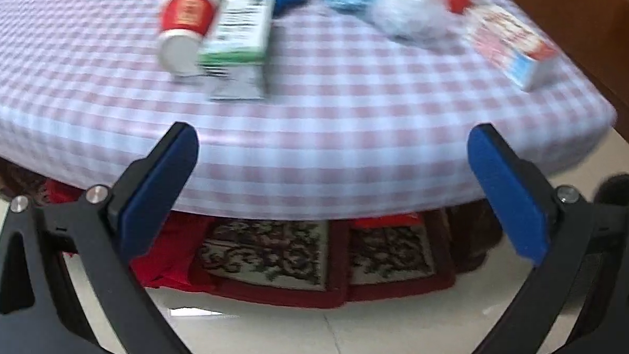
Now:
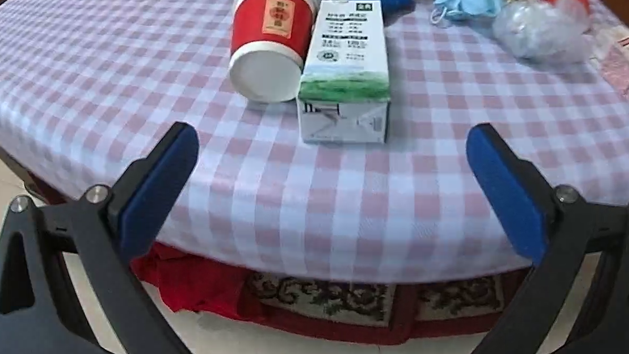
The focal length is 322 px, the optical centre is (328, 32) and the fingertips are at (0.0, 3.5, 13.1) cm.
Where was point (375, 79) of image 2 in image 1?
[250, 50]
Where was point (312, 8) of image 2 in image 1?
[215, 5]
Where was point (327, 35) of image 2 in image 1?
[224, 23]
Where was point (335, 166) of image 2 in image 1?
[228, 115]
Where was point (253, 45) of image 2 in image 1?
[169, 32]
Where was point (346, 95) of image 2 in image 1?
[228, 62]
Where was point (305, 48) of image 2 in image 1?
[207, 33]
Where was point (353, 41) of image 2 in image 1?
[242, 27]
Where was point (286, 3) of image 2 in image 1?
[196, 2]
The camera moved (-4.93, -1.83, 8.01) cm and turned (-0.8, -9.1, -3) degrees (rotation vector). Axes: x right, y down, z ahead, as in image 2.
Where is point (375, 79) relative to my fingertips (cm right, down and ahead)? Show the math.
Match in image 1: (250, 50)
Lens distortion: small
With the camera's turn undone = (250, 50) rotated by (0.8, 9.1, 3) degrees = (302, 42)
Shift in x = 302 − 375 = -73 px
Pixels from centre = 302 − 328 = -26 px
Depth = (focal length × move right − pixels from centre × move ahead) / shift = (322 × (-4.93) − (-26) × 8.01) / (-73) = (-1587.46 − (-208.26)) / (-73) = -1379.2 / (-73) = 18.9 cm
Right of the camera = (x − centre x) × depth / focal length = (375 − 328) × 18.9 / 322 = 2.8 cm
Down from the camera = (y − centre y) × depth / focal length = (79 − 32) × 18.9 / 322 = 2.8 cm
From the fingertips = (right, down, depth) − fingertips = (2.8, 2.8, 18.9) − (0.0, 3.5, 13.1) = (2.8, -0.7, 5.8) cm
Between the fingers? no
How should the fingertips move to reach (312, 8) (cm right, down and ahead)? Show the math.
Match in image 1: (215, 5)
Lens distortion: too large to triangulate
Depth by eye ≈ 25.6 cm
Right of the camera = (x − centre x) × depth / focal length = (312 − 328) × 25.6 / 322 = -1.3 cm
Down from the camera = (y − centre y) × depth / focal length = (8 − 32) × 25.6 / 322 = -1.9 cm
From the fingertips = (right, down, depth) − fingertips = (-1.3, -1.9, 25.6) − (0.0, 3.5, 13.1) = (-1.3, -5.4, 12.5) cm
Between the fingers? no
